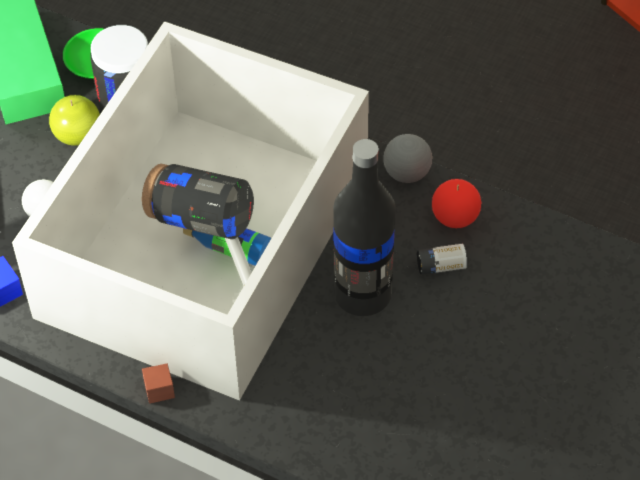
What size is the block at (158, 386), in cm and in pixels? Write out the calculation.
Real size ≈ 4.4 cm
Endpoints: (154, 366), (162, 400)
Size in the image = √((162 - 154)² + (400 - 366)²) = 35 px
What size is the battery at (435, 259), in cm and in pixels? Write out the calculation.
Real size ≈ 6.3 cm
Endpoints: (417, 262), (465, 255)
Size in the image = √((465 - 417)² + (262 - 255)²) = 49 px
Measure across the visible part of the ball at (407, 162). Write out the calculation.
Real size ≈ 6.5 cm
Endpoints: (407, 134), (407, 182)
Size in the image = 182 - 134 = 48 px
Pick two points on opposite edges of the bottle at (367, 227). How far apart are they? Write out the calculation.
Real size ≈ 7.4 cm
Endpoints: (334, 227), (394, 227)
Size in the image = 394 - 334 = 60 px
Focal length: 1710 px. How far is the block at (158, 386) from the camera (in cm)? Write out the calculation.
Depth = focal length × real size / size in the image = 1710 × 4.4 / 35 = 215.0 cm
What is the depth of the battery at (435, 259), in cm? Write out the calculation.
Depth = focal length × real size / size in the image = 1710 × 6.3 / 49 = 219.9 cm
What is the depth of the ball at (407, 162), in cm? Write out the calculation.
Depth = focal length × real size / size in the image = 1710 × 6.5 / 48 = 231.6 cm
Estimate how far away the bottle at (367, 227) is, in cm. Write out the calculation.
Depth = focal length × real size / size in the image = 1710 × 7.4 / 60 = 210.9 cm
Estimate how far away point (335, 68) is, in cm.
327.8
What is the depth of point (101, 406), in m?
1.767
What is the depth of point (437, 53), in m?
3.298
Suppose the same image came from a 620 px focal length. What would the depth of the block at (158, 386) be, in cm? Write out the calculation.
Depth = focal length × real size / size in the image = 620 × 4.4 / 35 = 77.9 cm
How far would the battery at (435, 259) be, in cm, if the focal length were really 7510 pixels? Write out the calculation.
Depth = focal length × real size / size in the image = 7510 × 6.3 / 49 = 965.6 cm
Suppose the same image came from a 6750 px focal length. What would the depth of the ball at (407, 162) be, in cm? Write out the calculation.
Depth = focal length × real size / size in the image = 6750 × 6.5 / 48 = 914.1 cm
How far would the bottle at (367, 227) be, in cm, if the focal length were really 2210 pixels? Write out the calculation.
Depth = focal length × real size / size in the image = 2210 × 7.4 / 60 = 272.6 cm
